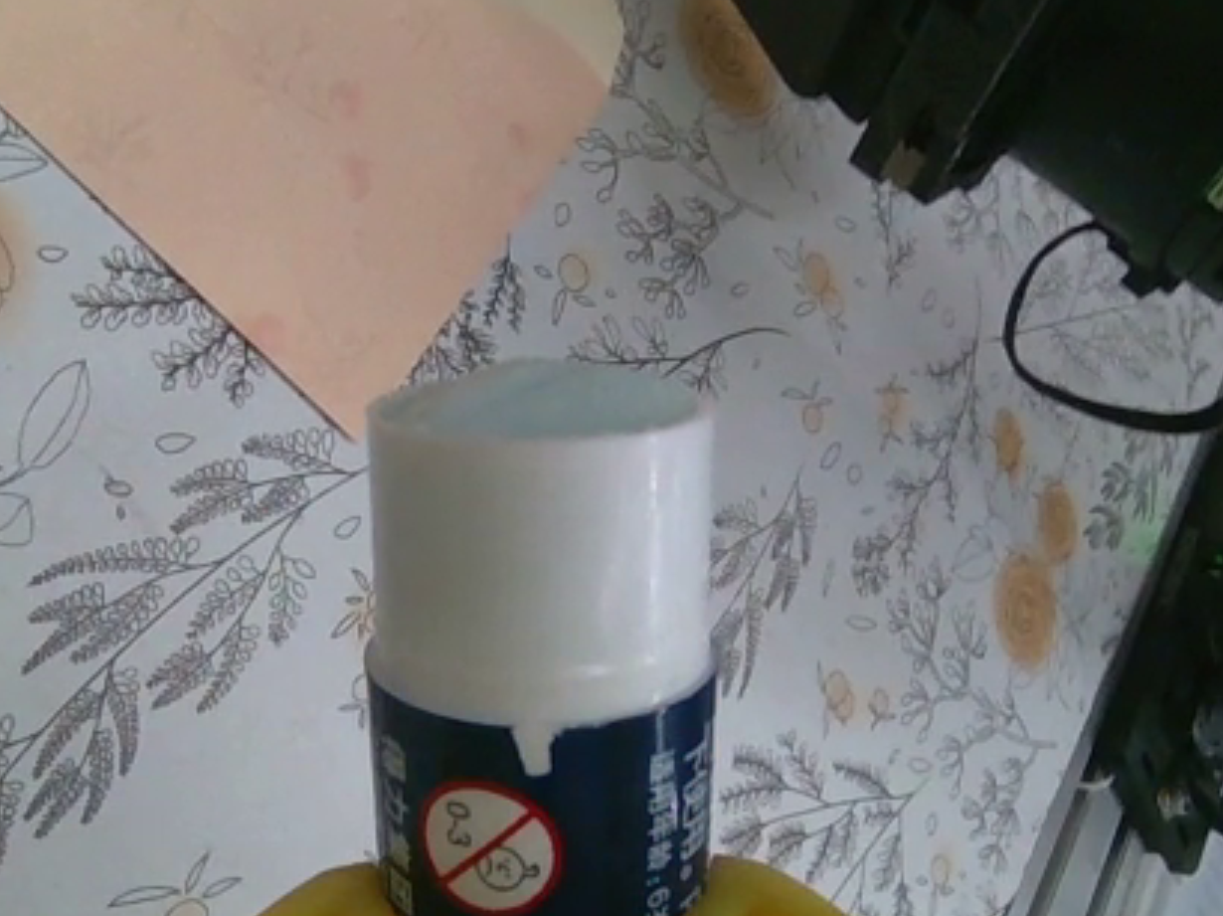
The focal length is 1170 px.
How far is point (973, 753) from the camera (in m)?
0.351
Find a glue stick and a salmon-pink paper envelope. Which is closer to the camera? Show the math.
Glue stick: at (544, 490), depth ≈ 6.8 cm
Salmon-pink paper envelope: at (311, 28), depth ≈ 22.7 cm
Comparison: 6.8 < 22.7
Closer to the camera: glue stick
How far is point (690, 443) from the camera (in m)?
0.072
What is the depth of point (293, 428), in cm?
21.7
